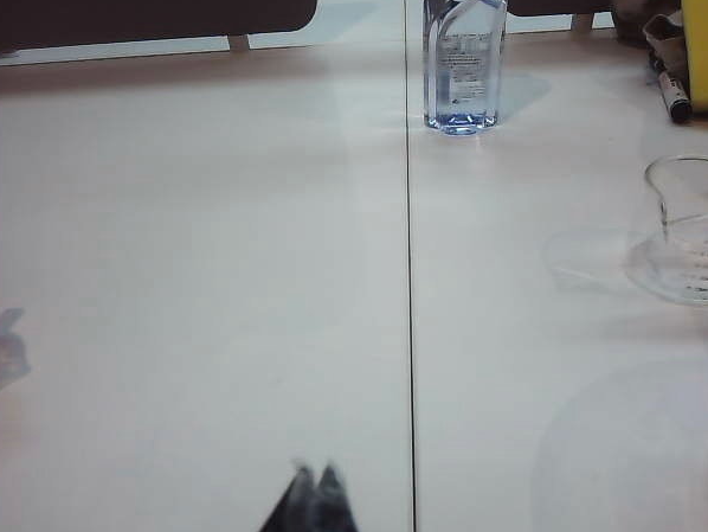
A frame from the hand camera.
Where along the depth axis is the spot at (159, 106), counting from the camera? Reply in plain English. Roughly 543 mm from the viewpoint.
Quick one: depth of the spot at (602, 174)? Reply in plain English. 374 mm.
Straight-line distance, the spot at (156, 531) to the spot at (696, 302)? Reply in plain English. I'd say 268 mm.
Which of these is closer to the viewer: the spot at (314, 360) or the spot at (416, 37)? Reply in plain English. It's the spot at (314, 360).
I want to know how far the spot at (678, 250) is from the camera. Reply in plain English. Around 295 mm.
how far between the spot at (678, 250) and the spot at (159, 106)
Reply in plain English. Looks like 473 mm.
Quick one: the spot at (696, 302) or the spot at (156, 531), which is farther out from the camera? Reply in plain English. The spot at (696, 302) is more distant.
